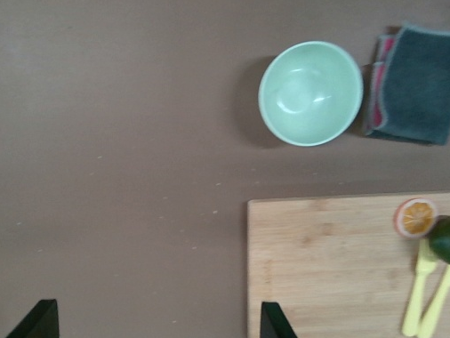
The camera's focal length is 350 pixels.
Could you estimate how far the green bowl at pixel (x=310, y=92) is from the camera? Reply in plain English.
Close to 43.5 cm.

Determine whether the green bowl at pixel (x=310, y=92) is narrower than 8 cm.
No

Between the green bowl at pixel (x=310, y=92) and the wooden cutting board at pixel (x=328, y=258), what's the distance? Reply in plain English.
Approximately 23.5 cm.

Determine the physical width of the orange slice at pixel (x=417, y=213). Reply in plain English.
Close to 5.9 cm.

